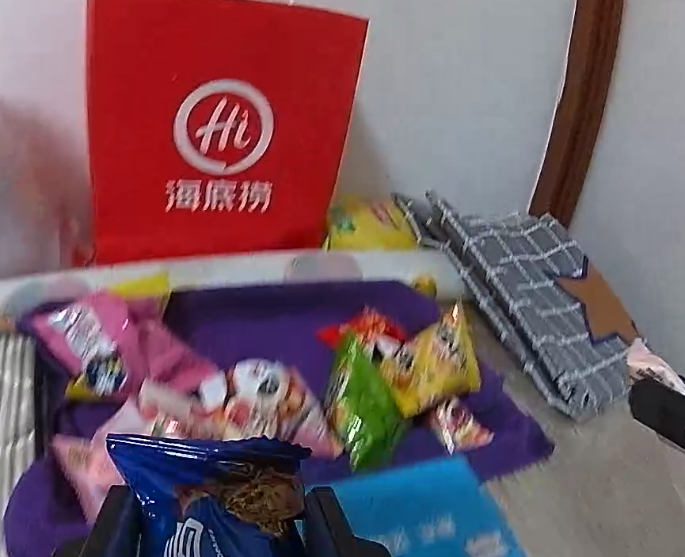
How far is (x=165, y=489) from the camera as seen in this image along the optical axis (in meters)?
0.100

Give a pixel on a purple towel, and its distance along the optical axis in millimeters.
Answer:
(507, 428), 335 millimeters

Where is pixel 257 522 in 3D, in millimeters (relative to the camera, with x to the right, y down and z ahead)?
(-18, 55, 100)

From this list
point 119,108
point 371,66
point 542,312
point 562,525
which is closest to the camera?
point 562,525

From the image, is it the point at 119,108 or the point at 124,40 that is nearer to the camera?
the point at 124,40

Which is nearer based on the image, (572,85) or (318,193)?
(318,193)

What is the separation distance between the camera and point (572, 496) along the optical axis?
0.334m

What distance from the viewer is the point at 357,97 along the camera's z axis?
0.573 meters

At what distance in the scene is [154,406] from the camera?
0.255 metres

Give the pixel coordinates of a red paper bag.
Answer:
(222, 135)

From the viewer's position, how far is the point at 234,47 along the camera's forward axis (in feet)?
1.176

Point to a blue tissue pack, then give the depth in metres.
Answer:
[428,523], 0.213 metres

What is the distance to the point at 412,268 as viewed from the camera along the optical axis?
1.658 ft

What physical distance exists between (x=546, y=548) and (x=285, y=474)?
27.1 centimetres

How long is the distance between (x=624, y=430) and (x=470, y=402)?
222 millimetres

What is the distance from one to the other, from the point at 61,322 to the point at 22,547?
154 millimetres

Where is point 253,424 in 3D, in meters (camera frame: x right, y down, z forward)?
(-0.046, 0.077, 0.247)

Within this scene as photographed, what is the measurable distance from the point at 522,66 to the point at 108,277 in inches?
25.18

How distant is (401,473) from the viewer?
0.781 feet

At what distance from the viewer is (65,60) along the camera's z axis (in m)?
0.393
